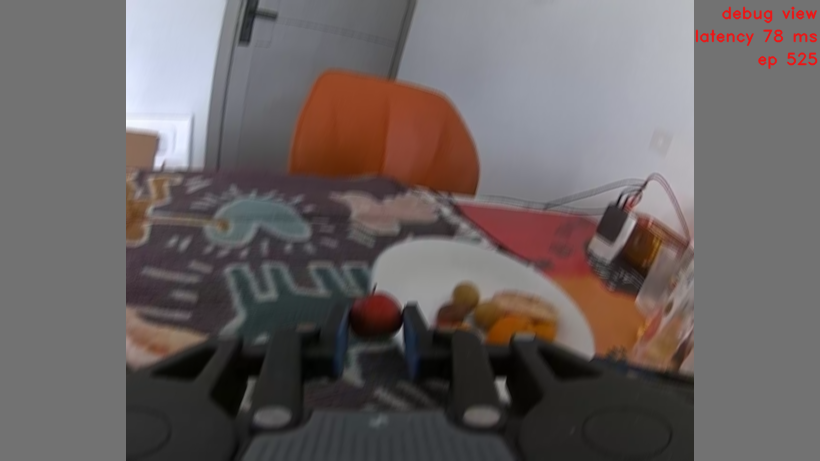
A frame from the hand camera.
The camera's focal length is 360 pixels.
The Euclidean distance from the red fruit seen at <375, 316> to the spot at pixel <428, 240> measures 0.223 m.
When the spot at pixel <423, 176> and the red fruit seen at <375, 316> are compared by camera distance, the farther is the spot at pixel <423, 176>.
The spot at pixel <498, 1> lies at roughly 1.074 m from the camera.
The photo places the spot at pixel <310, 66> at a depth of 1.480 m.
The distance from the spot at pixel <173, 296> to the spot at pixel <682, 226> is 0.890 m.
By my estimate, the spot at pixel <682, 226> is 0.633 m from the camera.
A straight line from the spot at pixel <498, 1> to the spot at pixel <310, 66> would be 0.879 m long.
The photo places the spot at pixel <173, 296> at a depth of 0.225 m.
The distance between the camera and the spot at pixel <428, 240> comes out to 0.349 m.
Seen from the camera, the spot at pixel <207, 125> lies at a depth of 1.372 m.
